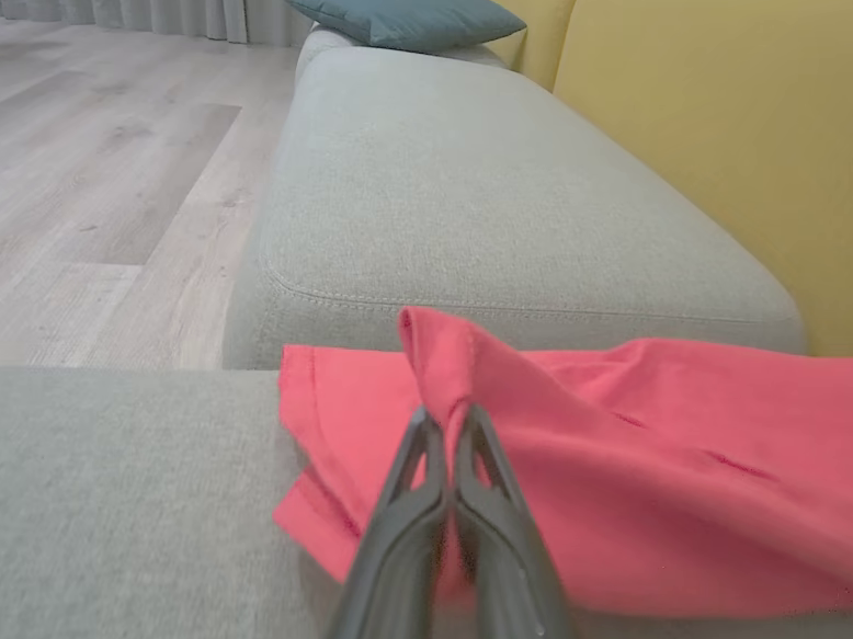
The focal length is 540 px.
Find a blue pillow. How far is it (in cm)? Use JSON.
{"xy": [400, 11], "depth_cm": 129.6}
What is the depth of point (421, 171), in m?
0.57
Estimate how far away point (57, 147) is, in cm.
141.9
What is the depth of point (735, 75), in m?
0.71
